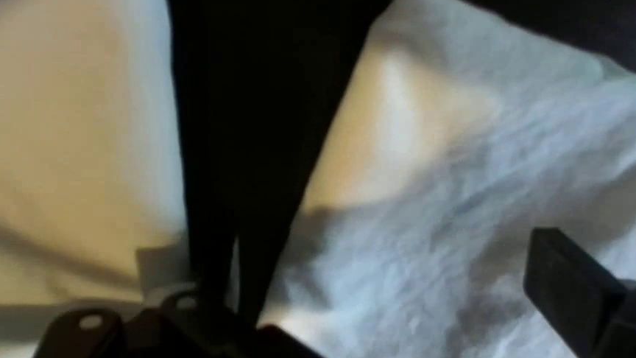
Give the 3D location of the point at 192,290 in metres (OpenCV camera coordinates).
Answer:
(-0.028, 0.024, 0.117)

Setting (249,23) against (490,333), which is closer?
(249,23)

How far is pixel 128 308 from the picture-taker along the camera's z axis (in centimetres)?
14.3

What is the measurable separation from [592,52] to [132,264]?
14.0 cm

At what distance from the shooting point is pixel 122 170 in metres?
0.13

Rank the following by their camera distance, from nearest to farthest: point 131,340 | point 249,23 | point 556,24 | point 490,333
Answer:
point 131,340 < point 249,23 < point 556,24 < point 490,333

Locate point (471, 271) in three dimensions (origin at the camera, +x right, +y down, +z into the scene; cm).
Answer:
(4.6, 2.8, 16.6)

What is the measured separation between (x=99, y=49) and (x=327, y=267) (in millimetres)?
83

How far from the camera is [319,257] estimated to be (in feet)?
0.50

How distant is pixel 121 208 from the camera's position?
0.444 ft

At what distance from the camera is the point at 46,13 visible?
0.12 meters

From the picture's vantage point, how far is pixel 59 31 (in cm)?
11.7

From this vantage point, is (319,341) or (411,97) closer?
(411,97)

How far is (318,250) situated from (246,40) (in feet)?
0.20

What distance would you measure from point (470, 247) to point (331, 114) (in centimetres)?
5.8

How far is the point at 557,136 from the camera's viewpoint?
0.489 ft

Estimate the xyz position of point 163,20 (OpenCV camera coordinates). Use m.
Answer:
(-0.036, -0.037, 0.123)

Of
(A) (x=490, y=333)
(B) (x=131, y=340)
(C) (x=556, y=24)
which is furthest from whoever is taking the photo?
(A) (x=490, y=333)

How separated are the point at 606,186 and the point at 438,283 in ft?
0.18

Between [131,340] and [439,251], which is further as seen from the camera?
[439,251]

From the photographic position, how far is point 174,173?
137 mm

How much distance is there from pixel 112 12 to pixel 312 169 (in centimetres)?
6.4

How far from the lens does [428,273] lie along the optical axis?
0.16m
